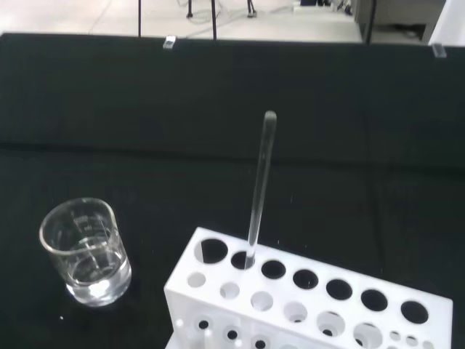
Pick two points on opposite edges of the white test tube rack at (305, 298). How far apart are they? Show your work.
Actual size ~ 20.4 cm
Opposite edges: (164, 288), (410, 288)
Apparent size = 410 - 164 = 246 px
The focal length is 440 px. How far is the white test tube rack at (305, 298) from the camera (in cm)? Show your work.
Depth = focal length * actual size / apparent size = 440 * 20.4 / 246 = 36.5 cm
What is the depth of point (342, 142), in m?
0.64
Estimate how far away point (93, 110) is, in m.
0.71
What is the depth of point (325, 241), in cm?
51.5
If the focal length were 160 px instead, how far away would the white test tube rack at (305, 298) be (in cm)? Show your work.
Depth = focal length * actual size / apparent size = 160 * 20.4 / 246 = 13.3 cm
